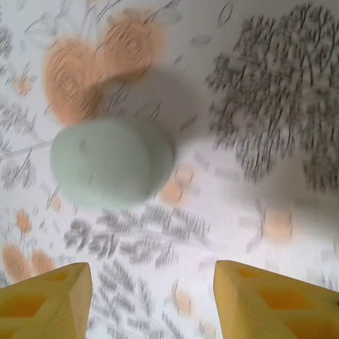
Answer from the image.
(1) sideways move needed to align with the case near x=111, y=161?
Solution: Left: 17 millimetres
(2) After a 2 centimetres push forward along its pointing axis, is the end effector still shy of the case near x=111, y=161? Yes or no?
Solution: Yes
